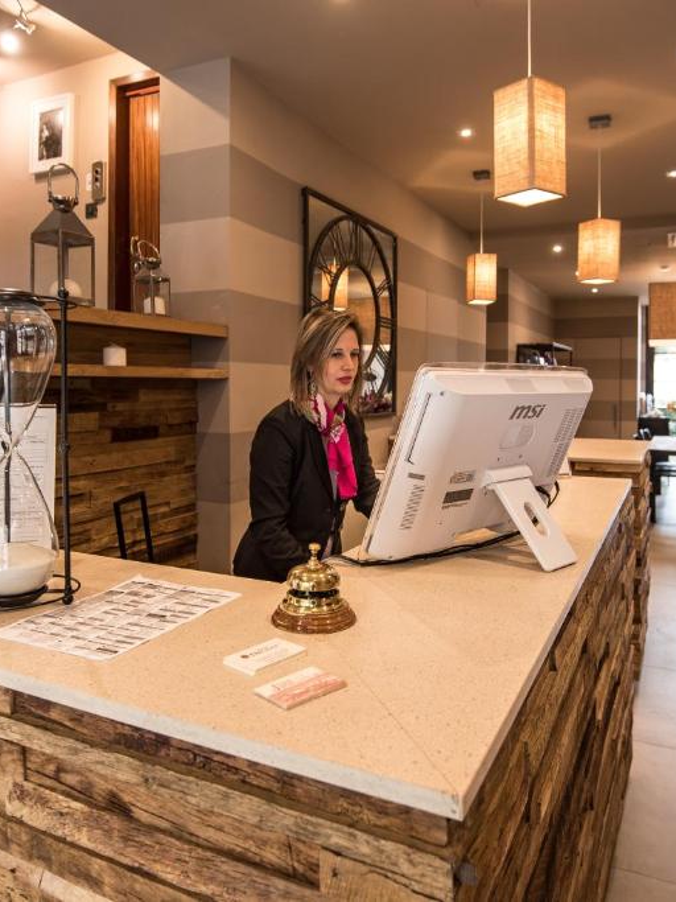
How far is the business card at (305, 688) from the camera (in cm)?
84.4
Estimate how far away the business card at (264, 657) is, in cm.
94.8
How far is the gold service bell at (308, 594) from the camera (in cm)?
107.6
